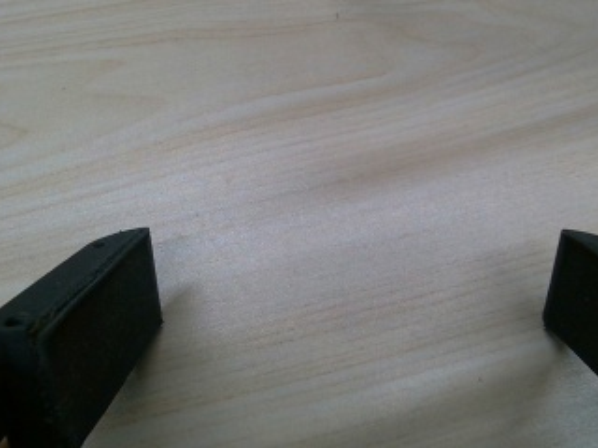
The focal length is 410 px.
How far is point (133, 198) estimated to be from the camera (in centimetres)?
11.5

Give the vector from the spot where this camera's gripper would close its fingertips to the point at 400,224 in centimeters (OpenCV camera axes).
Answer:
(1.4, -0.7, -0.5)

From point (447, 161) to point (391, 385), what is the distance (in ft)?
0.211

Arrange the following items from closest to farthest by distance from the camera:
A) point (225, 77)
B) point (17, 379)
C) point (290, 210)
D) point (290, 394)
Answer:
point (17, 379) < point (290, 394) < point (290, 210) < point (225, 77)

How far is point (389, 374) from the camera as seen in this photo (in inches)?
3.62

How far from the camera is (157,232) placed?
4.33 inches

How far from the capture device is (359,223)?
109 mm

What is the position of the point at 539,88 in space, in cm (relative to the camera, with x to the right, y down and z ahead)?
(7.7, -4.4, 12.7)

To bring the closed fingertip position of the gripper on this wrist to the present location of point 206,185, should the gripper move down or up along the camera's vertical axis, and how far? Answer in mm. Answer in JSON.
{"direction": "up", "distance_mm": 18}

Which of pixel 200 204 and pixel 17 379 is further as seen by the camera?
pixel 200 204

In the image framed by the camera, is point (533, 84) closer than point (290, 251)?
No

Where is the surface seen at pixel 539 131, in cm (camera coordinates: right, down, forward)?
(7.3, -2.8, 12.0)

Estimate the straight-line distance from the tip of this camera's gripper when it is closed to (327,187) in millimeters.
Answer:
19

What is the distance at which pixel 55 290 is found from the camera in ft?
0.210

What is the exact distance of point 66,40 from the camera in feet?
0.470

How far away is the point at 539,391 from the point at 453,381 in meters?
0.019

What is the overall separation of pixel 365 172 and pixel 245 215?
1.41 inches

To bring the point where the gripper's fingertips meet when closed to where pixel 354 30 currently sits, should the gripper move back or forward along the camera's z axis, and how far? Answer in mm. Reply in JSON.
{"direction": "forward", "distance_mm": 28}

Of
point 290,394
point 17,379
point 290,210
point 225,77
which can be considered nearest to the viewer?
point 17,379

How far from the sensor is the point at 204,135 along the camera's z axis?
123 millimetres

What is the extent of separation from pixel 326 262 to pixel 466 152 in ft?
0.177

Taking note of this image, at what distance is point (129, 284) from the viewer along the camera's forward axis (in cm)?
7.7

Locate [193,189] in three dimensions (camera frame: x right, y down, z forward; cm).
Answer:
(-3.0, -1.0, 11.5)

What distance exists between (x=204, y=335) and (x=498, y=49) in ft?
0.428

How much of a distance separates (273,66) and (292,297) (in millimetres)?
79

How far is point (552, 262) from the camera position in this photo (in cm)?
10.2
